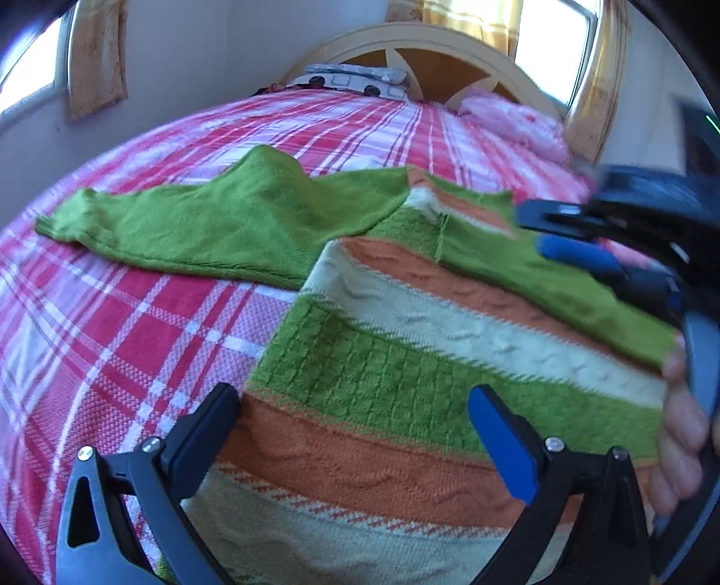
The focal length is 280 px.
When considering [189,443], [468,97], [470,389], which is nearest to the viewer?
[189,443]

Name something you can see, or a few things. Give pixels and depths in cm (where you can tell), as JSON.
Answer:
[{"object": "headboard", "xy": [432, 59]}, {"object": "red-plaid bed", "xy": [135, 324], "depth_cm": 11.7}, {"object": "striped sweater", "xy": [405, 405], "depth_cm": 11.0}, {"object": "patterned pillow", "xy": [356, 79], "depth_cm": 97.5}]

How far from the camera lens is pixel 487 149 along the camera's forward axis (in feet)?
1.770

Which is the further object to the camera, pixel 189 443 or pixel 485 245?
pixel 485 245

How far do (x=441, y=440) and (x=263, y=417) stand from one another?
72 millimetres

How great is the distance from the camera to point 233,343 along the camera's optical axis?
12.3cm

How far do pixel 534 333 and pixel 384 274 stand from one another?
4.10 inches

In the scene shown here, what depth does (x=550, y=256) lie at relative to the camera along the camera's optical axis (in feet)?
0.451

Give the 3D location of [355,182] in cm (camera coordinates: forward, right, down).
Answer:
(24.1, 0.3, -11.8)

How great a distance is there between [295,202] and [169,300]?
0.351 ft

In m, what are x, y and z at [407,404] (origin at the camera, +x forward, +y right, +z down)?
(0.110, 0.023, 0.041)

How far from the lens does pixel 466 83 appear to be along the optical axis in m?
1.045

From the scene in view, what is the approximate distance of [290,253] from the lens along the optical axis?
6.24 inches

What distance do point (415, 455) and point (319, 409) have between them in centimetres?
4.2

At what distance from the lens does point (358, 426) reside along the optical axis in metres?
0.101

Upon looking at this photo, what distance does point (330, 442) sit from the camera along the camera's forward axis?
0.312ft

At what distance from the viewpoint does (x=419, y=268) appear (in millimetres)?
169

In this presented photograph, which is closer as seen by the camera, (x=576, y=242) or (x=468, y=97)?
(x=576, y=242)
